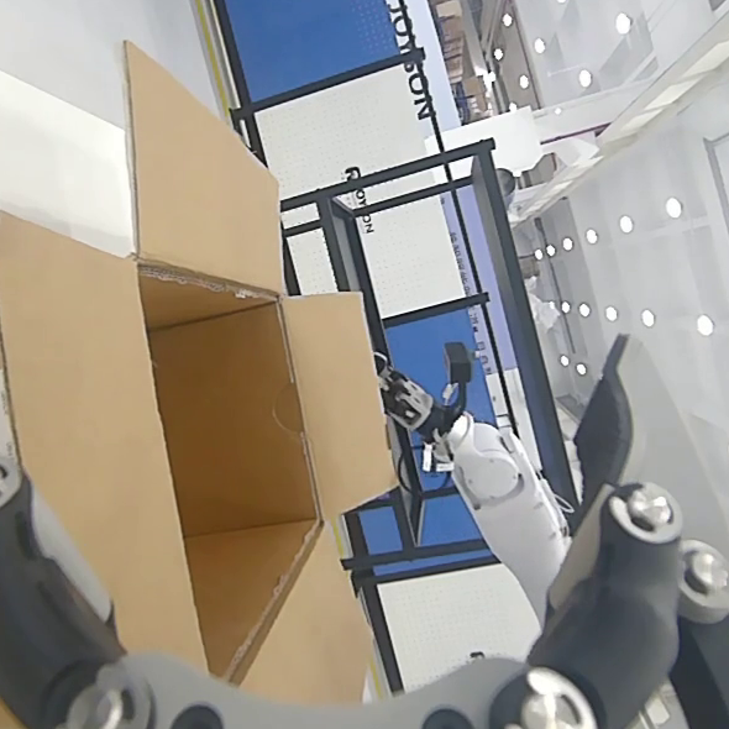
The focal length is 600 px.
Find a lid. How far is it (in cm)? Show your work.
Pixel: (330, 342)
Opposite edges: (318, 294), (360, 503)
Size in pixels = sqrt((360 - 318)^2 + (503 - 294)^2) = 213 px
Real size: about 22.2 cm
Distance from the camera = focal length * real size / size in pixels = 600 * 22.2 / 213 = 62.5 cm
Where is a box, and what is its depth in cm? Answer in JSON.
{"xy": [193, 419], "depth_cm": 59.1}
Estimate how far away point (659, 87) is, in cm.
461.6
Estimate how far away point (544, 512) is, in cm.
85.9
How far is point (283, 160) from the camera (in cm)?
339.0
